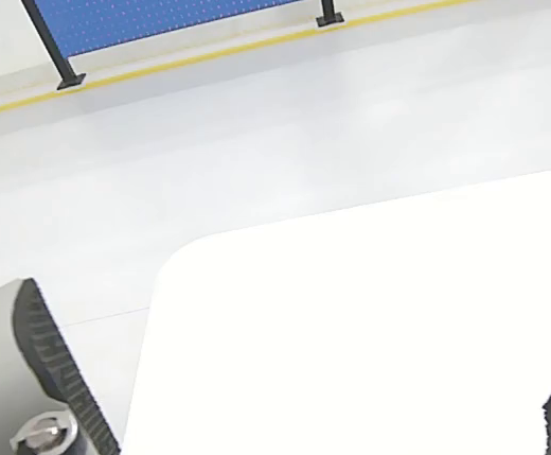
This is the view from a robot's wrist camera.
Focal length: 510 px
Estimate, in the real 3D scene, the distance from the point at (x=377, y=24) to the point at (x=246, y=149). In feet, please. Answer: 3.9 ft
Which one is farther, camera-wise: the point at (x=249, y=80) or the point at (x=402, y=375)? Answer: the point at (x=249, y=80)
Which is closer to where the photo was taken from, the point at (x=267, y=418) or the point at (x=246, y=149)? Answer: the point at (x=267, y=418)
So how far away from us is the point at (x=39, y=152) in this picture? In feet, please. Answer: 7.8 ft
